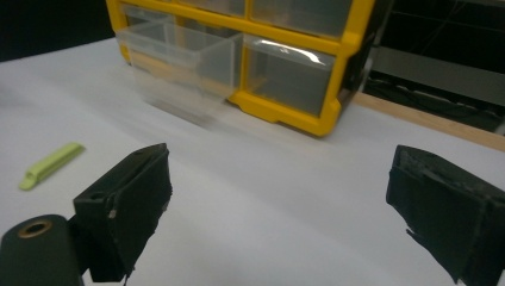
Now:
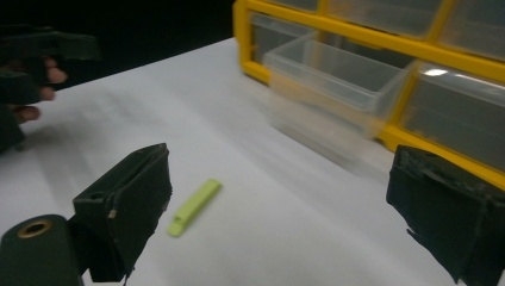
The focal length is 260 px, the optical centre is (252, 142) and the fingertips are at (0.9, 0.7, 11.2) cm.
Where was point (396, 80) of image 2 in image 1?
[216, 45]
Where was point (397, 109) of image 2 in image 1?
[242, 77]
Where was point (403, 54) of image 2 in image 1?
[234, 29]
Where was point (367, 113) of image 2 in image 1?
[191, 71]
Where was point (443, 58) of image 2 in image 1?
[256, 30]
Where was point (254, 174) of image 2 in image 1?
[118, 137]
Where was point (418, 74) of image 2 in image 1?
[245, 44]
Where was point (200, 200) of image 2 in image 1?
[56, 157]
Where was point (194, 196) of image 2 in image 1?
[50, 155]
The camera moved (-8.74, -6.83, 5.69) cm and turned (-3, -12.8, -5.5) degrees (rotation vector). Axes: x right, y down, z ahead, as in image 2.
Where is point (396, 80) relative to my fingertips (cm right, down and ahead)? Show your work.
Match in image 1: (216, 45)
Lens distortion: small
Corrected for the turn = (216, 45) rotated by (3, 12.8, 5.5) degrees = (284, 29)
Disparity in x = 284 - 396 = -112 px
Pixels from centre = 284 - 252 = 32 px
Depth = (focal length · move right - pixels from centre · move ahead) / disparity = (260 · (-8.74) - 32 · 5.69) / (-112) = (-2272.4 - 182.08) / (-112) = -2454.48 / (-112) = 21.9 cm
Right of the camera = (x - centre x) · depth / focal length = (396 - 252) · 21.9 / 260 = 12.1 cm
Down from the camera = (y - centre y) · depth / focal length = (80 - 142) · 21.9 / 260 = -5.2 cm
From the fingertips = (right, down, depth) - fingertips = (12.1, -5.2, 21.9) - (0.9, 0.7, 11.2) = (11.2, -5.9, 10.7) cm
Is that point where the fingertips would close? no
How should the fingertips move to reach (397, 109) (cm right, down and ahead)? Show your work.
Match in image 1: (242, 77)
Lens distortion: small
Corrected for the turn = (242, 77) rotated by (3, 12.8, 5.5) degrees = (308, 63)
Disparity in x = 308 - 397 = -89 px
Pixels from centre = 308 - 252 = 56 px
Depth = (focal length · move right - pixels from centre · move ahead) / disparity = (260 · (-8.74) - 56 · 5.69) / (-89) = (-2272.4 - 318.64) / (-89) = -2591.04 / (-89) = 29.1 cm
Right of the camera ≈ 16.4 cm
Down from the camera ≈ -3.8 cm
From the fingertips = (right, down, depth) - fingertips = (16.4, -3.8, 29.1) - (0.9, 0.7, 11.2) = (15.5, -4.5, 17.9) cm
Is that point where the fingertips would close? no
